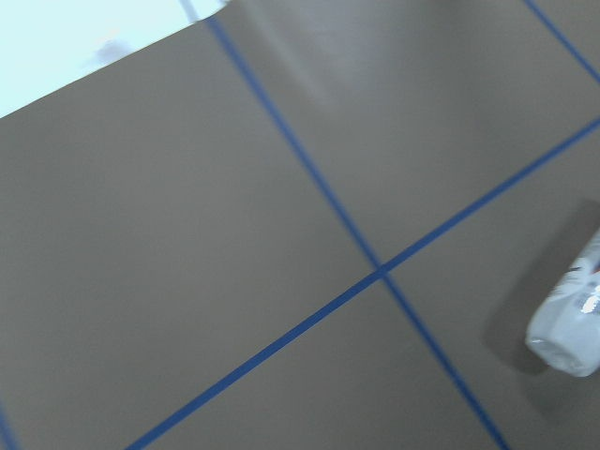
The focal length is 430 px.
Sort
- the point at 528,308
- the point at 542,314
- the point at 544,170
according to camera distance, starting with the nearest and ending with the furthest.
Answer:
1. the point at 542,314
2. the point at 528,308
3. the point at 544,170

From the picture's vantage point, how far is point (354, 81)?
21.61 inches

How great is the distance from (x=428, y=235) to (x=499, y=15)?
1.115 feet

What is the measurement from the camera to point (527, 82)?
569mm

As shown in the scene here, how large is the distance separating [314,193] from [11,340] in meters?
0.351

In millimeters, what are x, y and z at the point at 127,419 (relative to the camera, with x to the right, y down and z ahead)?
(-169, 189, 425)

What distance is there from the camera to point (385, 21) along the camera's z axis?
57.7cm

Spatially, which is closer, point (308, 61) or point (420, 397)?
point (420, 397)

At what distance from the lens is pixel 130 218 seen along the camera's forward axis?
0.479 m

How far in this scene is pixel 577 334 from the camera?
0.417m

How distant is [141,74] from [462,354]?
1.621 ft

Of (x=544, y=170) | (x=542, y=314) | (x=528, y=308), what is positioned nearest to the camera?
(x=542, y=314)

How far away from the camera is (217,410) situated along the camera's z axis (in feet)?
1.422

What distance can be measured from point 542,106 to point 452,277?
0.863 feet

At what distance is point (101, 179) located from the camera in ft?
1.600

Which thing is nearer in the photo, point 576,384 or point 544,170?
point 576,384

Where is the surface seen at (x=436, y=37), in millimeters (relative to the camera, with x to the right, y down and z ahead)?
(181, -251, 577)

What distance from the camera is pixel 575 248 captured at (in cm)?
50.6

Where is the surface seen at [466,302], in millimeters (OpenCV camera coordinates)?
(186, 84, 486)

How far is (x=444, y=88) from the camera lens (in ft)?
1.828

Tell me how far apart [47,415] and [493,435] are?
0.447m

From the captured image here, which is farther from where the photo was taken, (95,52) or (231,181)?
(95,52)

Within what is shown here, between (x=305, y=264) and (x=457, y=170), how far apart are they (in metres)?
0.221
